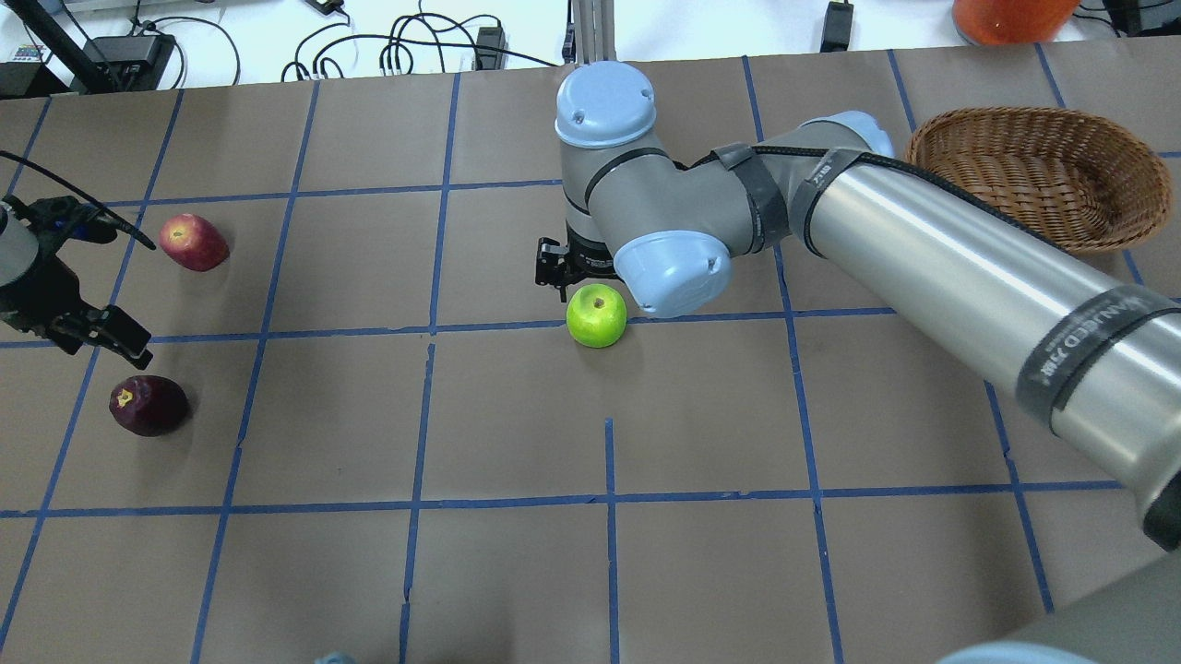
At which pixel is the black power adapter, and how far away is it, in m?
(494, 37), 1.197 m
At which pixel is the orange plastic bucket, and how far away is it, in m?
(980, 22), 1.118 m
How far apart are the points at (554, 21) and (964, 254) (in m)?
1.077
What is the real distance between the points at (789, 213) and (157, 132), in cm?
109.7
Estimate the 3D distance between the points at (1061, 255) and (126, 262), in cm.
113.8
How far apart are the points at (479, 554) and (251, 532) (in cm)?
28.8
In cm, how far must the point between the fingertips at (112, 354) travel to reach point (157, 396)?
8.3
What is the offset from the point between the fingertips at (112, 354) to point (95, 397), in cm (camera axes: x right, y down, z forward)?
-12.8, 6.4, 14.1
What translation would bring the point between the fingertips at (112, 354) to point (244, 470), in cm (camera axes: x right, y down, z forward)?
10.1, 15.3, 9.2
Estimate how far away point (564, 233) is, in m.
0.946
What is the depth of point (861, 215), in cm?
40.9
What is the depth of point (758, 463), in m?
0.797
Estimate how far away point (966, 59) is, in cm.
103.9
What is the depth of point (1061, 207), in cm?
90.1
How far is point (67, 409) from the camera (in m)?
0.873
